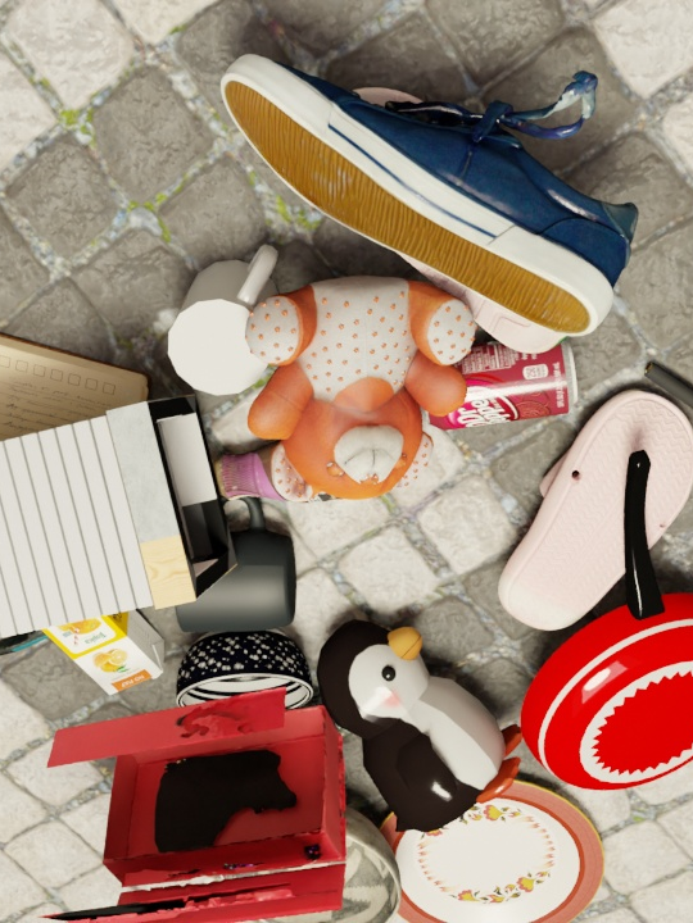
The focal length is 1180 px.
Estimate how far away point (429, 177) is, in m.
0.713
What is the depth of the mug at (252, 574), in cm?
100.5
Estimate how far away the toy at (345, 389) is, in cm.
85.4
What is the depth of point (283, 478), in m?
0.933
